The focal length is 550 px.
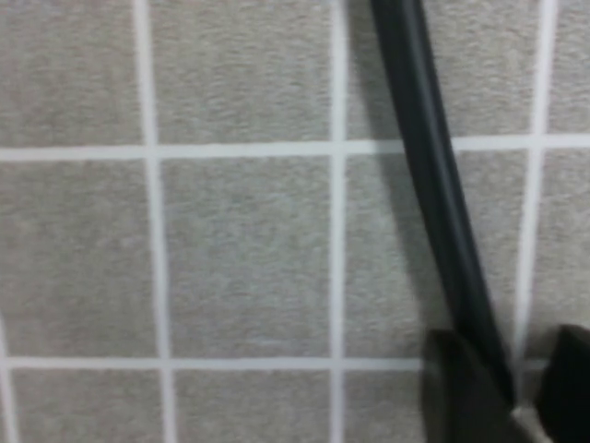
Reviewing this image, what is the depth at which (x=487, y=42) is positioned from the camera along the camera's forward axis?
103 mm

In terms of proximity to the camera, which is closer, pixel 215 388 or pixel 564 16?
pixel 564 16

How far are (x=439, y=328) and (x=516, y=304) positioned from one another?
0.016 m

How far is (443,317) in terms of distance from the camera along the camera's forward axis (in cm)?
11.6

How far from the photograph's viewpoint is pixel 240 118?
11.1cm

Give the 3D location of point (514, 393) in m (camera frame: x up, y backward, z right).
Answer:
(-0.034, -0.114, 0.045)

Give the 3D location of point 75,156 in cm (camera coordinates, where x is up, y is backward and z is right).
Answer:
(1.5, -11.6, -4.5)

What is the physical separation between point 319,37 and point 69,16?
49 mm

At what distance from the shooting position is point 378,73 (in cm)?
10.6

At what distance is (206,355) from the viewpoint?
12.4cm

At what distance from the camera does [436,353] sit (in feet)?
0.324

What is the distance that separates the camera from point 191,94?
0.111 meters

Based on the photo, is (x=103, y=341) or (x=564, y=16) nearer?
(x=564, y=16)

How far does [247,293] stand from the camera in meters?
0.120

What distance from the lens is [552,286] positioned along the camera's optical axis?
0.113 meters

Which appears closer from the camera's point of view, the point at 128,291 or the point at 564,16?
the point at 564,16

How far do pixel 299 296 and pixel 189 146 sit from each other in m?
0.039

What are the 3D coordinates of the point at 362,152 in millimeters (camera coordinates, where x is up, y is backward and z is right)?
(15, -110, 14)

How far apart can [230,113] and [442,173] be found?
0.043m

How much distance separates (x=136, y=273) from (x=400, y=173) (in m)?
0.060

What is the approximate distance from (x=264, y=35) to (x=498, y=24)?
0.043 metres
